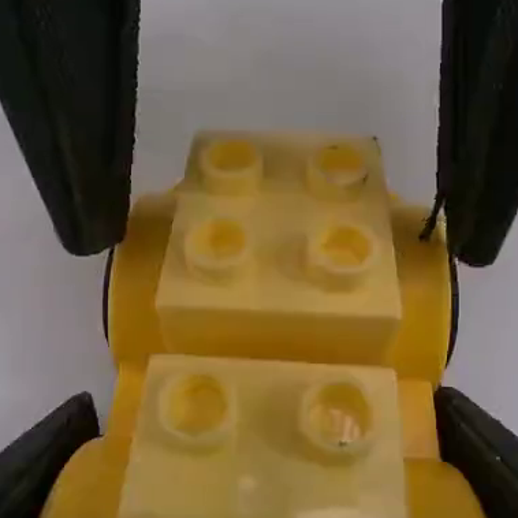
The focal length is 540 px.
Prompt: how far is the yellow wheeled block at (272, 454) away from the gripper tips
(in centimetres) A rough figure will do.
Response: 3

